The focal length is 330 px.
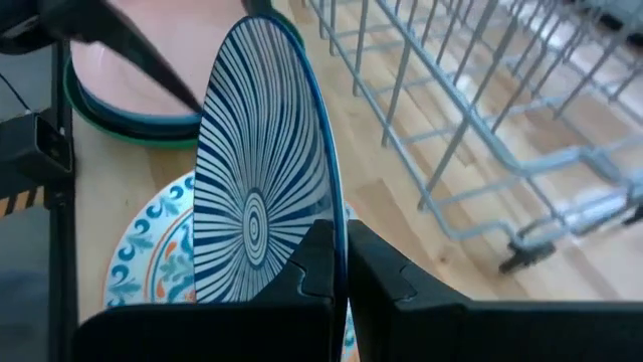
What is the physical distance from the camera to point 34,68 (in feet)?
1.27

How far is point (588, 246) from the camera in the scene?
0.28 metres

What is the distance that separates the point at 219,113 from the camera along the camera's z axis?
178 mm

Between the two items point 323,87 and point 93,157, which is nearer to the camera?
point 93,157

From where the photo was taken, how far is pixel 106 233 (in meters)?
0.28

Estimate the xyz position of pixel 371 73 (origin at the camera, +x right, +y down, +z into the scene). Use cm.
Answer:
(6.4, -12.9, 40.4)

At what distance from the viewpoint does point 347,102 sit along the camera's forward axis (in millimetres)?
377

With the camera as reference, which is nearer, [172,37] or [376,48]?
[172,37]

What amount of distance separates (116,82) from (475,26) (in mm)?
459

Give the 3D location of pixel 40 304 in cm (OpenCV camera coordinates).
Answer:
(-21.1, 9.5, 24.5)

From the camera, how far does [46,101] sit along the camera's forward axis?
1.177ft

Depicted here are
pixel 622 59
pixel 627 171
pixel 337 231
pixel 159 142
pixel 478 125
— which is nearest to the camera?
pixel 337 231

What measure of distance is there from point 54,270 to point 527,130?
472 millimetres

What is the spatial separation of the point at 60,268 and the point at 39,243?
0.107ft

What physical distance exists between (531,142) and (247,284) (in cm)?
33.8

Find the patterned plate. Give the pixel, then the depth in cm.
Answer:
(151,250), 26.3 cm

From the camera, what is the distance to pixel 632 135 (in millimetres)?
359

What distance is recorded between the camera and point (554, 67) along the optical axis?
41.8 cm
